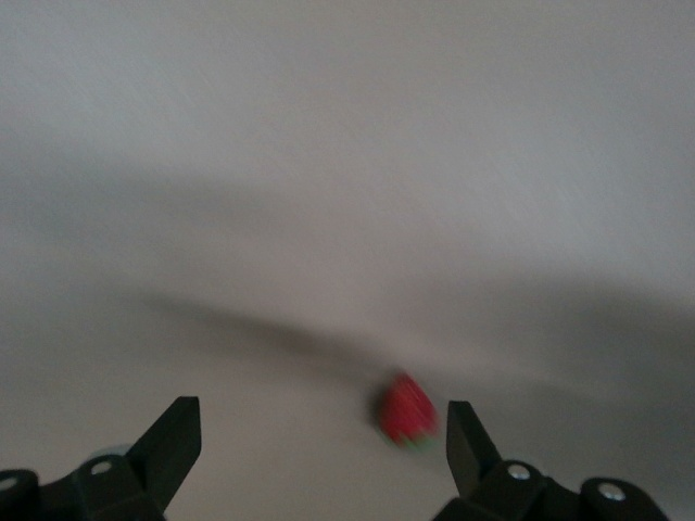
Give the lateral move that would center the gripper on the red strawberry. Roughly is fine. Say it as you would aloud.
forty millimetres to the right
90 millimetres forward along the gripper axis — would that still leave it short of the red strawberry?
nope
